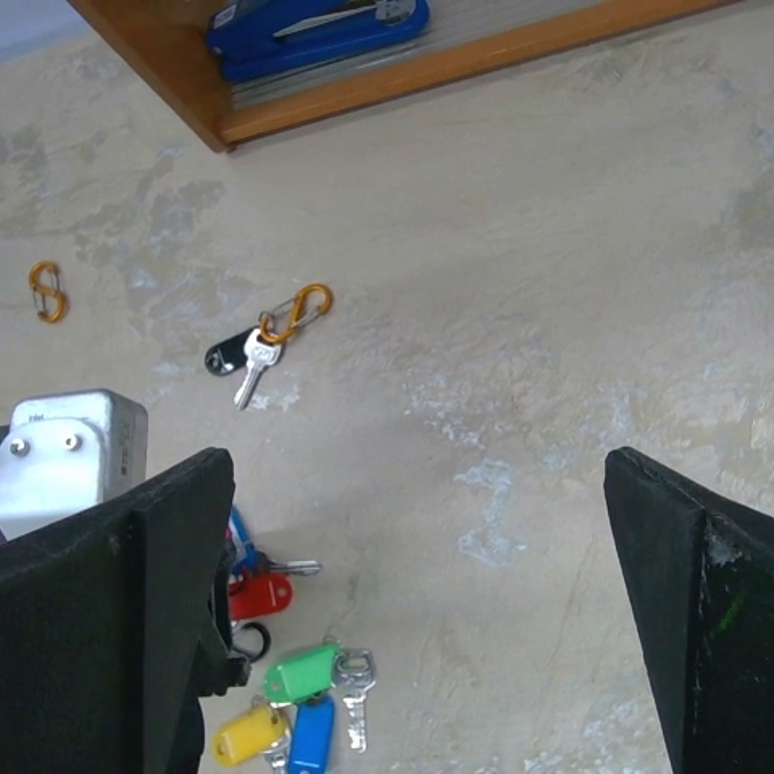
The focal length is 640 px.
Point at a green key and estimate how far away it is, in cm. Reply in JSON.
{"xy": [302, 676], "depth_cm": 35.3}
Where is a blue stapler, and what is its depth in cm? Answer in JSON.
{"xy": [258, 39], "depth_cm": 43.1}
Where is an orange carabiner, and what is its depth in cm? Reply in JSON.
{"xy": [41, 291], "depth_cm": 46.9}
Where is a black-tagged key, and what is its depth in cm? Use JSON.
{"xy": [226, 358], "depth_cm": 41.7}
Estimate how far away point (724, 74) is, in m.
0.378
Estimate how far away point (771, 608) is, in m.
0.079
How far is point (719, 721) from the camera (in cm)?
9.3
